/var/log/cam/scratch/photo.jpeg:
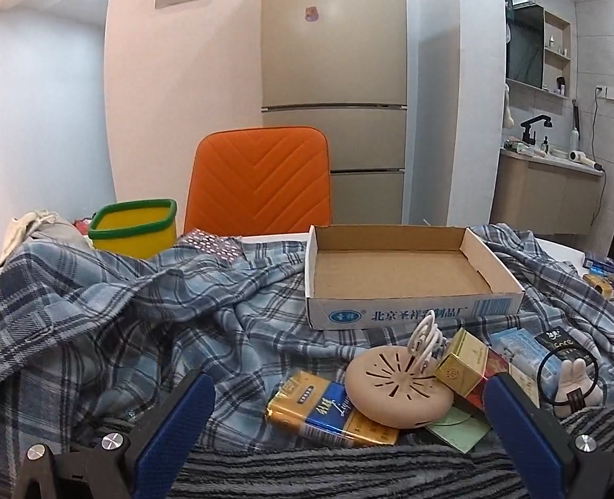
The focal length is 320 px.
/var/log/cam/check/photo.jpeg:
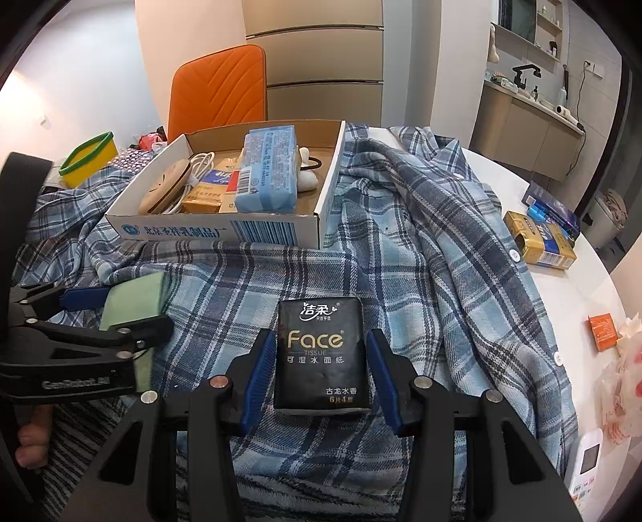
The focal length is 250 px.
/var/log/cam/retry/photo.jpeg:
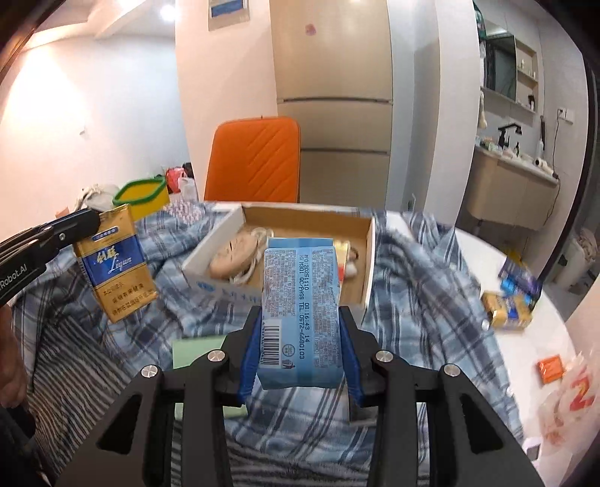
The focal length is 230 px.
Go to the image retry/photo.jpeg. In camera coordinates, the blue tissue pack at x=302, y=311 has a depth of 108 mm.
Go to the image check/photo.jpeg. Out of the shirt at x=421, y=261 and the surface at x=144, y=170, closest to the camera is the shirt at x=421, y=261.
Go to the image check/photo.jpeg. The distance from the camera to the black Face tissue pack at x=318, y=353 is 114 mm.
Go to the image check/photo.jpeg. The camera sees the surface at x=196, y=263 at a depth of 187 mm.
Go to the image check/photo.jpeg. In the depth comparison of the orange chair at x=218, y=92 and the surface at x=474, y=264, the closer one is the surface at x=474, y=264.
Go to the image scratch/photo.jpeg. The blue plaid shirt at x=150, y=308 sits 245 mm from the camera.
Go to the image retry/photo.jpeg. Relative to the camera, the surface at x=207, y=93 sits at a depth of 1289 mm.
